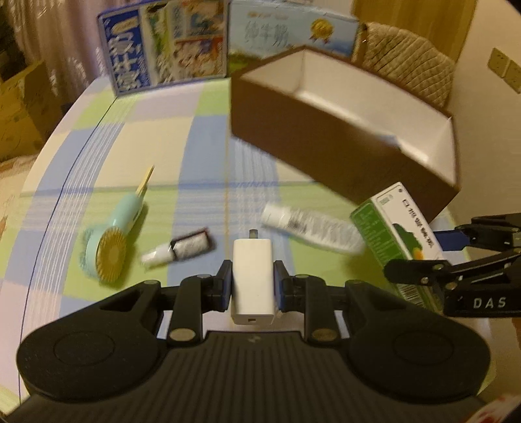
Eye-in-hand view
Prompt: If you cut the photo vertically between the mint hand fan and the white charger block at x=252, y=277, would the white charger block at x=252, y=277 be on the left-hand piece?
Response: no

Prompt: Starting above the white charger block at x=252, y=277, does the gripper need to move right in the image to reach the mint hand fan?
Response: no

Prompt: If the camera fired its flash, would the white charger block at x=252, y=277 catch less of that light than the mint hand fan?
Response: no

